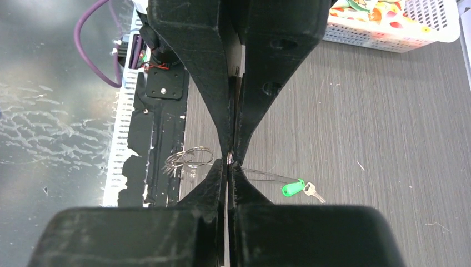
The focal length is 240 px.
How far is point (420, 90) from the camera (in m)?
0.585
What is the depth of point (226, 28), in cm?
8.0
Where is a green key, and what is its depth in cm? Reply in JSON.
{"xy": [295, 187], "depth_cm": 47.3}
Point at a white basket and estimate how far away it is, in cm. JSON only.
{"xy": [434, 12], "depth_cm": 54.6}
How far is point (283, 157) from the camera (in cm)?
48.6
